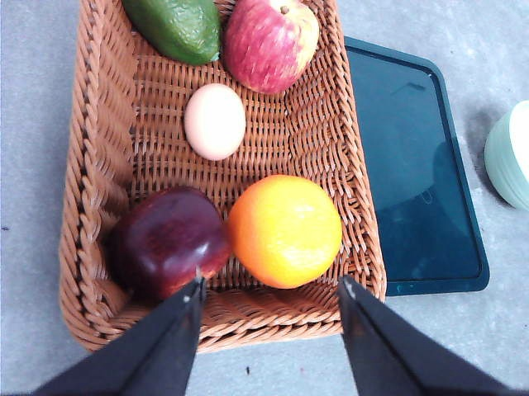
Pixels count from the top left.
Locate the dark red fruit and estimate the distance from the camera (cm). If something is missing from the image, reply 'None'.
(169,241), 20.1 centimetres
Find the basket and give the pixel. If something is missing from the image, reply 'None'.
(100,165)
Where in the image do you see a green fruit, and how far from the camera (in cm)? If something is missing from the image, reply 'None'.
(175,27), 26.7 centimetres
